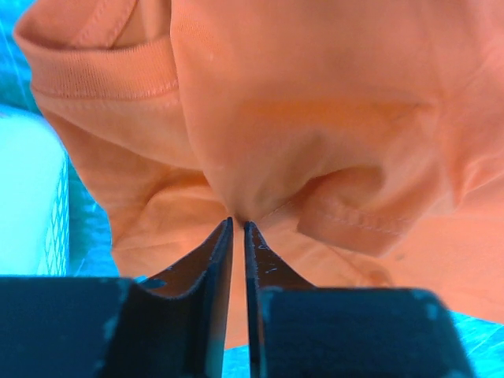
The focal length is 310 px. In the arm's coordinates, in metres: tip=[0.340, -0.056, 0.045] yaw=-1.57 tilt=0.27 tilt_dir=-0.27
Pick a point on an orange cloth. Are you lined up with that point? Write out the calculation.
Orange cloth: pixel (339, 124)
Going straight down, the gripper lands at: (237, 210)
Gap right in the picture ≈ 0.048 m
Gap up in the picture ≈ 0.044 m
Picture right, in the arm's axes = (cos(yaw), sin(yaw)) = (cos(-1.57), sin(-1.57)) = (0.001, -1.000)
Picture up, in the arm's axes = (-sin(yaw), cos(yaw)) = (1.000, 0.001)
Move = gap right × picture right + gap up × picture up = 0.048 × (0.001, -1.000) + 0.044 × (1.000, 0.001) = (0.044, -0.048) m
Target = tip + move = (0.340, -0.056) + (0.044, -0.048) = (0.384, -0.104) m
Length of the move = √(0.044² + (-0.048)²) = 0.065 m
Lined up (within 0.02 m)? 0.065 ≥ 0.02, so no
